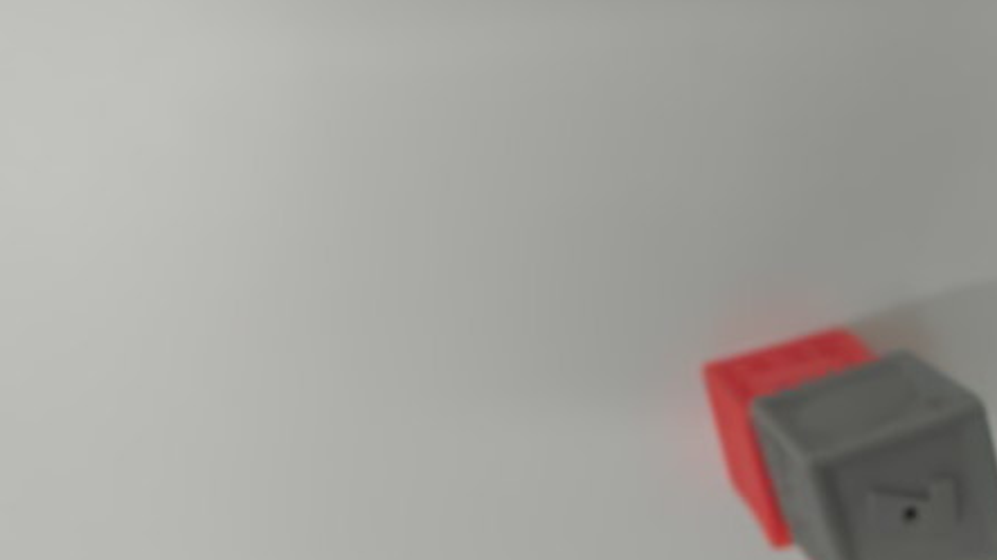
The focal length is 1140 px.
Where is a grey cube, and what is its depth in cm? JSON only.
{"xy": [892, 477], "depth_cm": 34.7}
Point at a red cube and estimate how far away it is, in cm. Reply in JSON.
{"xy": [739, 414], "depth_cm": 40.6}
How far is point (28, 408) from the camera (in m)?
0.465
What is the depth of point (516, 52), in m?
0.419
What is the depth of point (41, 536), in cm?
48.1
